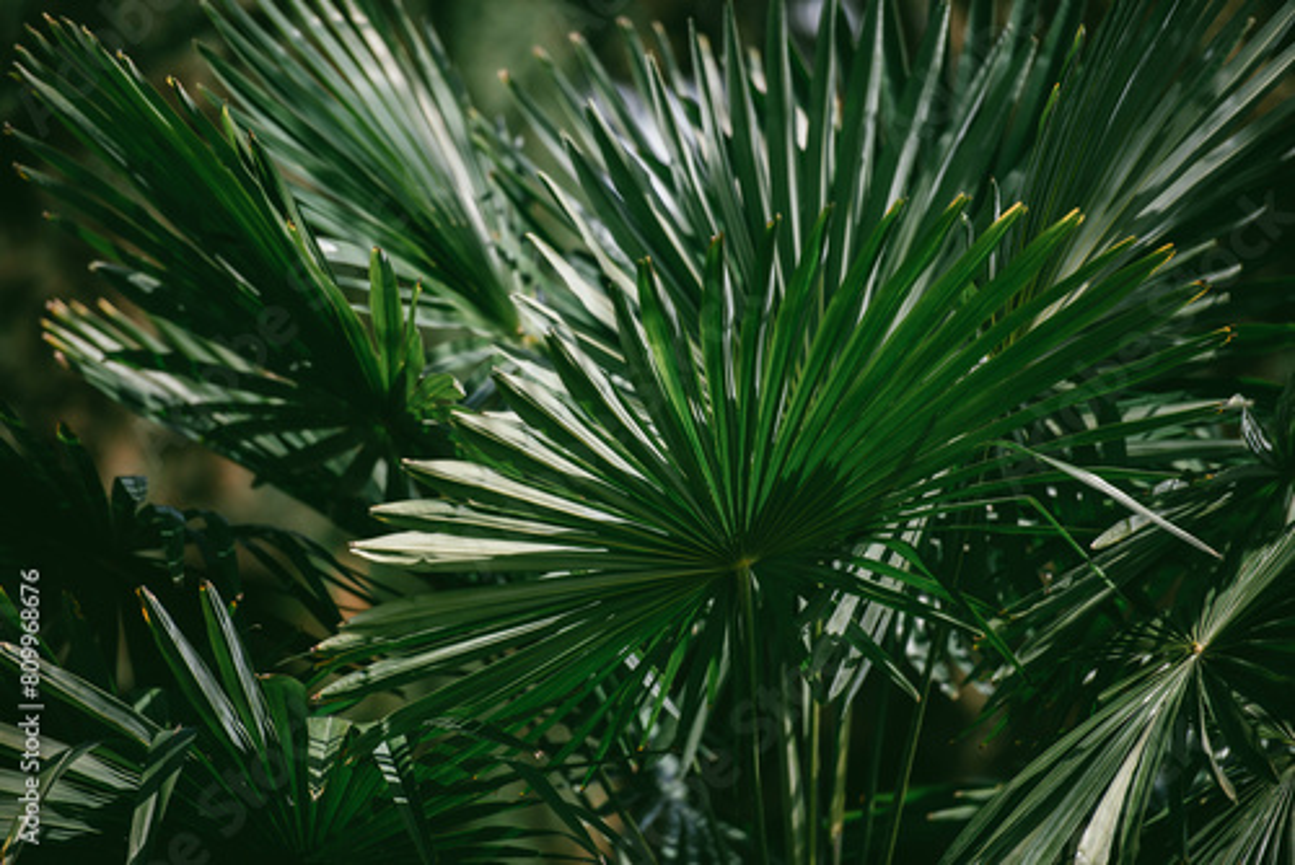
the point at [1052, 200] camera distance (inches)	47.4
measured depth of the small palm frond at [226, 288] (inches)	50.8
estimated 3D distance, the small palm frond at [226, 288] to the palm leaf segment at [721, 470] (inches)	19.2
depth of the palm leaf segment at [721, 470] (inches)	41.7
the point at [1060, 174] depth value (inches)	46.9
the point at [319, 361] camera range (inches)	50.7
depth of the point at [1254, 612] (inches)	42.3
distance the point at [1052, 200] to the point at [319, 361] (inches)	23.9
